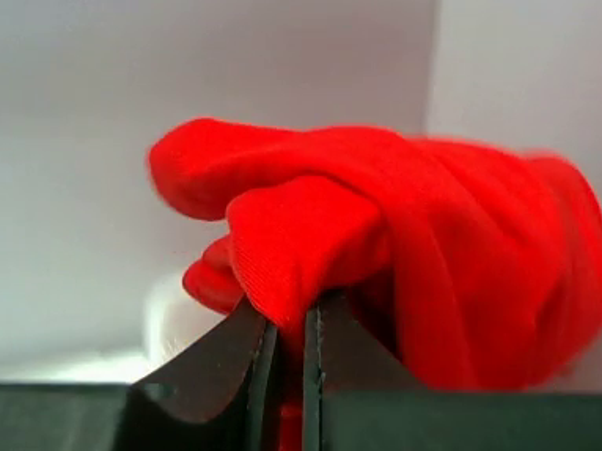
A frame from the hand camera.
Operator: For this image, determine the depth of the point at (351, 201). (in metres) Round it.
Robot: around 0.13 metres
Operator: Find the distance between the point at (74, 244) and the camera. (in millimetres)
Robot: around 540 millimetres
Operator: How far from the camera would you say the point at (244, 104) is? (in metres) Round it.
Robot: around 0.46 metres
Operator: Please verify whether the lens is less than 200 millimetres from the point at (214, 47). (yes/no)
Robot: no
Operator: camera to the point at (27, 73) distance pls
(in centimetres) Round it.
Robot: around 41 centimetres
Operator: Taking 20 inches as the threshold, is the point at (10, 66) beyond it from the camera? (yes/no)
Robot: no
